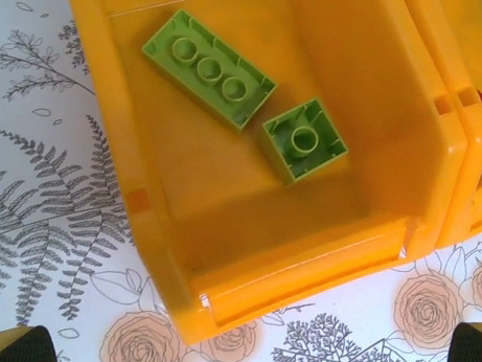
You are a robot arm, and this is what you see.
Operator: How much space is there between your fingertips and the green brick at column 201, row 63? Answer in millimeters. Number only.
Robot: 152
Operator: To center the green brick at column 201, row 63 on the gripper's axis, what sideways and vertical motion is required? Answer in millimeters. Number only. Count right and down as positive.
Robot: (-23, -42)
